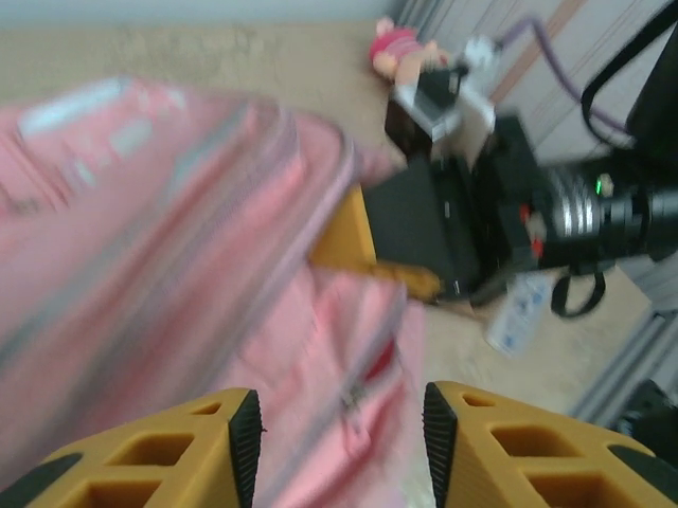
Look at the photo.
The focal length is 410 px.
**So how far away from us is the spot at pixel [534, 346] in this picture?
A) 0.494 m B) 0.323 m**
A

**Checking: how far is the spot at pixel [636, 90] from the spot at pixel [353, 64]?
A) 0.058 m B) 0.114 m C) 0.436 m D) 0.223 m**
C

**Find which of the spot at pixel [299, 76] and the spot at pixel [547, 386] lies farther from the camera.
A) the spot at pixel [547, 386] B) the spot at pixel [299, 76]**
B

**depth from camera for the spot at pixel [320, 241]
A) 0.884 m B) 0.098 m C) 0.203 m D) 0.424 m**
C

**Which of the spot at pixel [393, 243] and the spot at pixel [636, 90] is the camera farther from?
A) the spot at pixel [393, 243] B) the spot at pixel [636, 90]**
B

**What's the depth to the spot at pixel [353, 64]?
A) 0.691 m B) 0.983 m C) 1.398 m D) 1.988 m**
A

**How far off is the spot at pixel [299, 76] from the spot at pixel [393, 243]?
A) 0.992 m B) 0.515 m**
B

